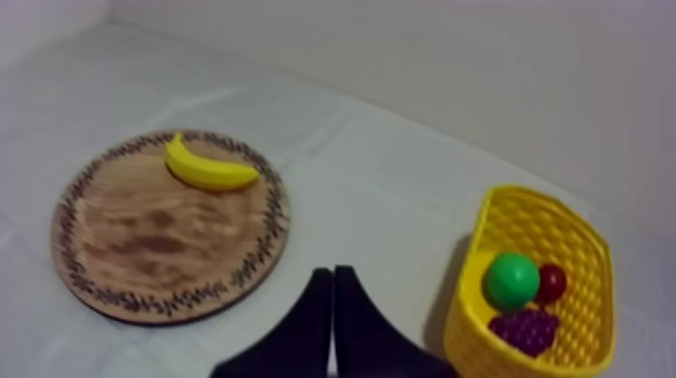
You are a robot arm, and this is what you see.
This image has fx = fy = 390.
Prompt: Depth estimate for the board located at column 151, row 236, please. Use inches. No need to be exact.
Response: around 16 in

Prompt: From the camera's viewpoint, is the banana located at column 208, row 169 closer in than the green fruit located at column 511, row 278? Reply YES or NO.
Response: NO

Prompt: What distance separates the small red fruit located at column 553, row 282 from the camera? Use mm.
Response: around 409 mm

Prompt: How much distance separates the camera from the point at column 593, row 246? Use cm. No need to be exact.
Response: around 40 cm

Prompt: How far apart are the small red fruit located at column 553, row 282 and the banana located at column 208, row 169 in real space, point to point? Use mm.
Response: around 435 mm

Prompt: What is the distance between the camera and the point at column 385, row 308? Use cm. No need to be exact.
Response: around 40 cm

